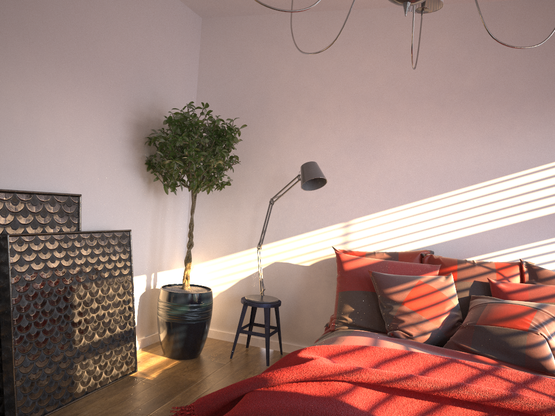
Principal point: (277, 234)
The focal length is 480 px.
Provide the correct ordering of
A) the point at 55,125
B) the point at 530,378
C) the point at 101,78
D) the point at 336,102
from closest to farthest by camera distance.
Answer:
the point at 530,378 < the point at 55,125 < the point at 101,78 < the point at 336,102

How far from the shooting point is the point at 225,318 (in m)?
4.39

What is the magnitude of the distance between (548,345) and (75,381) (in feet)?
8.88

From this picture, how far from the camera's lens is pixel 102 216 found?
133 inches

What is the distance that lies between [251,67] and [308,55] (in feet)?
1.73

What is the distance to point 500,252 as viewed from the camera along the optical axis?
3603 mm

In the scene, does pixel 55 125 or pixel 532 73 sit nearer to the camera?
pixel 55 125

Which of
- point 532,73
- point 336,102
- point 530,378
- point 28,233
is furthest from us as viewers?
point 336,102

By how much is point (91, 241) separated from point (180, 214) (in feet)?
4.44

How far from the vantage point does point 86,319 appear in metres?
3.00

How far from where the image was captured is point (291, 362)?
2.35 m

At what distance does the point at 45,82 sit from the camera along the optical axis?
281 cm

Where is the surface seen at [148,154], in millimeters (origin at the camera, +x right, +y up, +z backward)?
(-1028, 635, -3817)

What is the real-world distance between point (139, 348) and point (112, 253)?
1064mm

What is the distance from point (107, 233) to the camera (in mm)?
3211

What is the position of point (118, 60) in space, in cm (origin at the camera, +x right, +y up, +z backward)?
(-112, 122, -339)

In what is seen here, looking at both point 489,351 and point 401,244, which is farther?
point 401,244

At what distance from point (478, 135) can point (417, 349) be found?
72.4 inches

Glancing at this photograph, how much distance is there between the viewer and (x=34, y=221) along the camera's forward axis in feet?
8.93

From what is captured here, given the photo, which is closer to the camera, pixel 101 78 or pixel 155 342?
pixel 101 78

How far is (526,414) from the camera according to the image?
1842mm

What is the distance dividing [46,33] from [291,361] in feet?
7.60

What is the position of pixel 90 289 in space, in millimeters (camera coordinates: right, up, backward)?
(-1185, -350, -3046)
